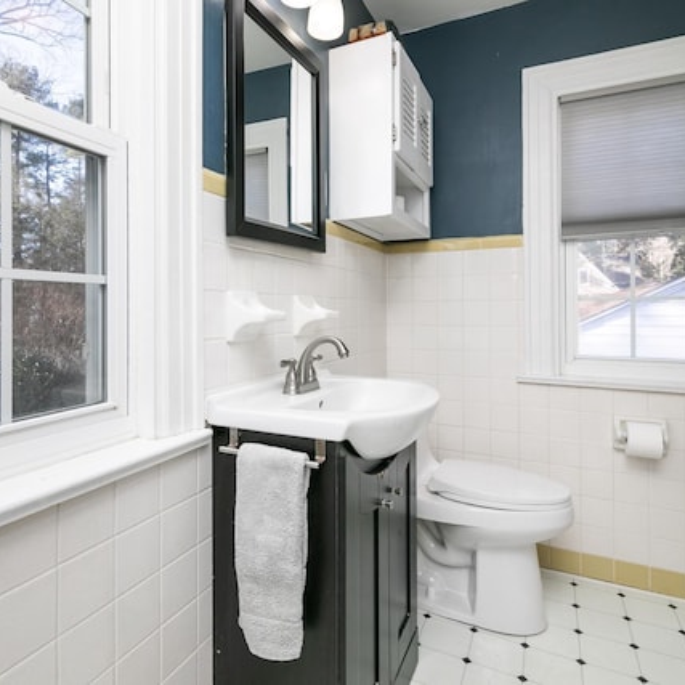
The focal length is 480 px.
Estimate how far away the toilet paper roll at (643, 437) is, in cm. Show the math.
Edge pixels: (624, 445), (667, 445)
Real size ≈ 16.5 cm
Size in pixels = 667 − 624 = 43 px
Depth = focal length × real size / size in pixels = 480 × 16.5 / 43 = 184.2 cm
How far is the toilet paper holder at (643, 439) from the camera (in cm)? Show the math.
Edge pixels: (612, 440), (668, 440)
Real size ≈ 22.3 cm
Size in pixels = 668 − 612 = 56 px
Depth = focal length × real size / size in pixels = 480 × 22.3 / 56 = 191.1 cm
